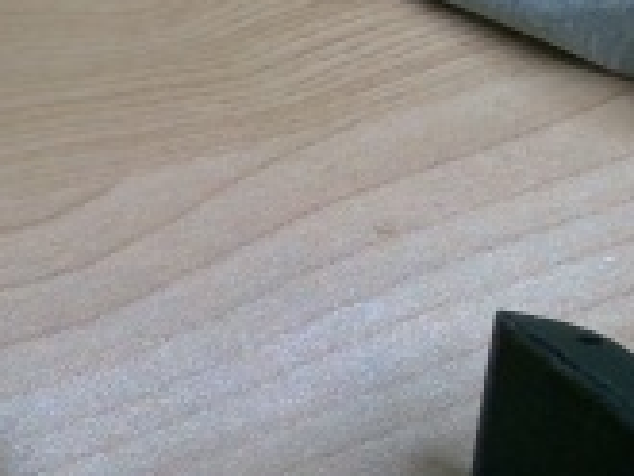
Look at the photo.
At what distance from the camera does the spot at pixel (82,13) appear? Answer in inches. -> 5.8 inches
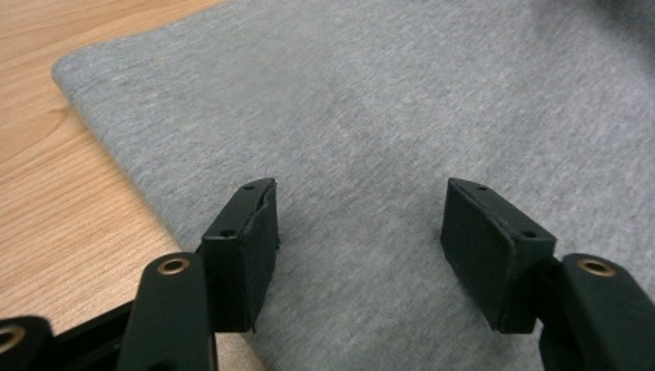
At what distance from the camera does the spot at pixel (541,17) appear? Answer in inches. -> 6.6 inches
